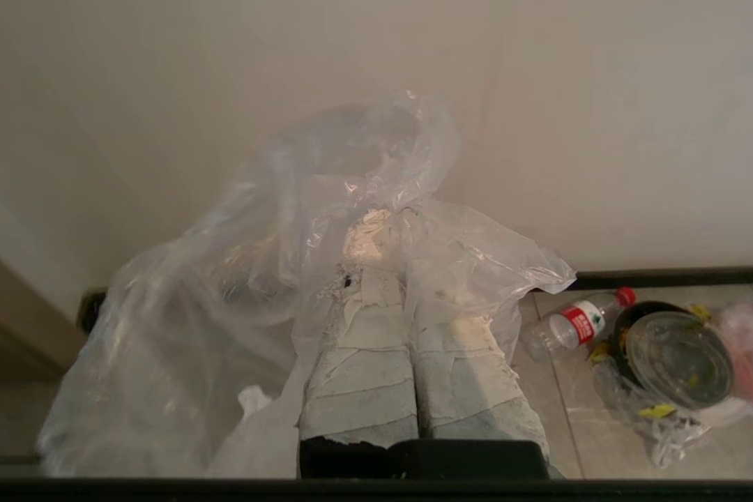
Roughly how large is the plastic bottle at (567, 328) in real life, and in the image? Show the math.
Real size ≈ 21.1 cm
Edge pixels: (526, 347), (635, 297)
Size in pixels = √((635 - 526)² + (347 - 297)²) = 120 px
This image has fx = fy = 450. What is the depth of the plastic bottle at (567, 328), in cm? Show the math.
Distance from the camera = focal length · real size / size in pixels = 450 · 21.1 / 120 = 79.1 cm
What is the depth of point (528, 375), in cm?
73.5
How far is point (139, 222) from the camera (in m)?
0.668
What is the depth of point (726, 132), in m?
0.567
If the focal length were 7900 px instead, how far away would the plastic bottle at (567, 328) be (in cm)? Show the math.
Distance from the camera = focal length · real size / size in pixels = 7900 · 21.1 / 120 = 1389.1 cm
